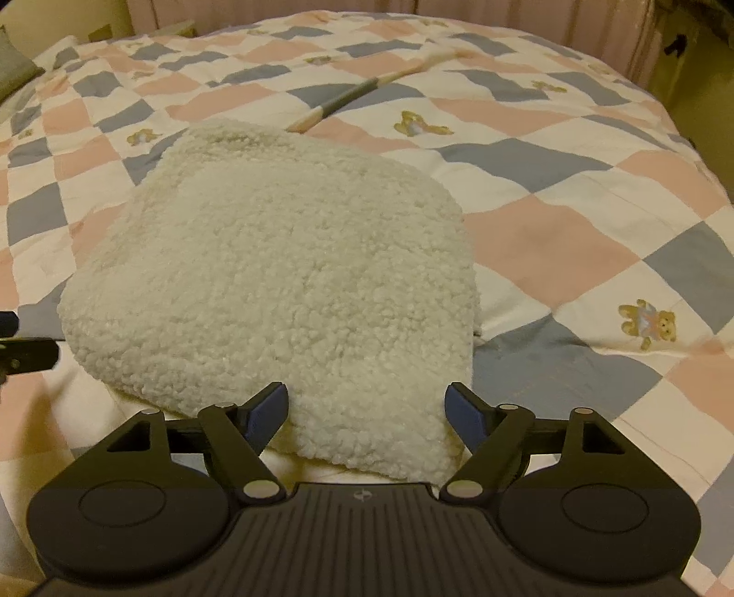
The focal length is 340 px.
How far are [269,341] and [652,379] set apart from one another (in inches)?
11.93

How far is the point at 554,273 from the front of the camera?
27.2 centimetres

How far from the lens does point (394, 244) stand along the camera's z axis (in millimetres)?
217

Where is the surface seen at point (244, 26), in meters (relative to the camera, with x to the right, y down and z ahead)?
(-0.358, -0.832, 0.699)

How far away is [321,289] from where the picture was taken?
0.628ft

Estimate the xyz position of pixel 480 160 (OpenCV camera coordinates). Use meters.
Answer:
(0.129, -0.168, 0.344)

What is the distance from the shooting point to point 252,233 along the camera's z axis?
20.6cm

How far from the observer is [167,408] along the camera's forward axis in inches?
6.41

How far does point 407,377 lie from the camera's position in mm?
180

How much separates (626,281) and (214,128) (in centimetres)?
41.1

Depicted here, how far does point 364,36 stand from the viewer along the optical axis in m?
0.580

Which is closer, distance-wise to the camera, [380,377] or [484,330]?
[380,377]

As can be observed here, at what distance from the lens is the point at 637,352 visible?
0.771 ft

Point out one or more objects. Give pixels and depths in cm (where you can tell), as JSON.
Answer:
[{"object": "thin stick", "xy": [367, 90], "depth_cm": 43.4}, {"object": "grey cushion", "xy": [14, 69]}]

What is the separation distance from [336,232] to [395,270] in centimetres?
4.5

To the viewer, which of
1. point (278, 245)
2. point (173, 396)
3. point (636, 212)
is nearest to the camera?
point (173, 396)

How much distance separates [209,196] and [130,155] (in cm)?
34.6

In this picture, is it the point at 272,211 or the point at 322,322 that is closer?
the point at 322,322
